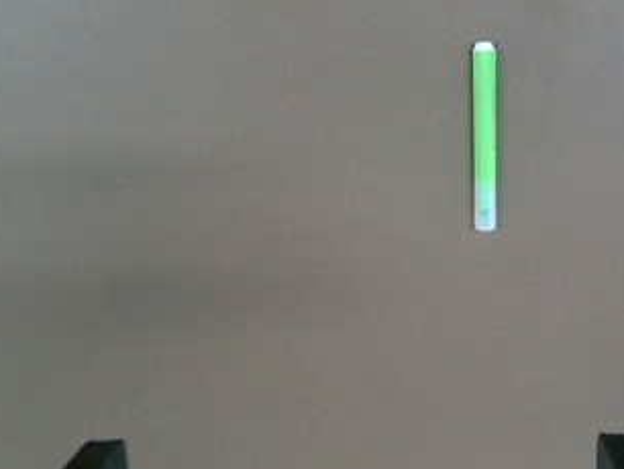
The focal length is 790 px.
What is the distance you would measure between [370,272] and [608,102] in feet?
0.682

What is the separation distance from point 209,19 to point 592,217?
0.994 feet

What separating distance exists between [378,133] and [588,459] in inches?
11.55

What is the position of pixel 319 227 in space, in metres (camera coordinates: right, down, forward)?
(0.006, -0.006, 0.573)

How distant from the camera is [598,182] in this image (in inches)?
21.27

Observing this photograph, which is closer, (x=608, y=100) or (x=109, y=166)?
(x=608, y=100)

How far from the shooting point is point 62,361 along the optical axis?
622 mm

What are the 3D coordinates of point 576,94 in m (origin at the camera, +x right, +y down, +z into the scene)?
(0.184, -0.097, 0.527)

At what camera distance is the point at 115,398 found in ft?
2.048

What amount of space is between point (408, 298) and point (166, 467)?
0.226 meters

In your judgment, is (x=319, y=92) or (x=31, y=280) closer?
(x=319, y=92)

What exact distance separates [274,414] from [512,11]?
13.47 inches

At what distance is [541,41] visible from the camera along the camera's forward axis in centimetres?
52.0

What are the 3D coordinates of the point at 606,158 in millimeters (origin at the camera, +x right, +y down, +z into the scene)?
(208, -53, 535)

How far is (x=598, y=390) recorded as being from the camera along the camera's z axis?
0.579 meters

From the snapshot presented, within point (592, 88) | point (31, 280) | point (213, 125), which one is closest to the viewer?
point (592, 88)

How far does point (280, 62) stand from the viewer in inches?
21.52

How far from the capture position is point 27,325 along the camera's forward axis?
0.618 meters

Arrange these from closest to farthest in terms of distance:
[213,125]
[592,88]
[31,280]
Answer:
[592,88]
[213,125]
[31,280]

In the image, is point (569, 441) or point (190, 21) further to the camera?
point (569, 441)

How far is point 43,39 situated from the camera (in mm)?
563

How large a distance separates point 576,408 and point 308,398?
0.653ft

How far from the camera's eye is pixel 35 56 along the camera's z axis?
22.29 inches
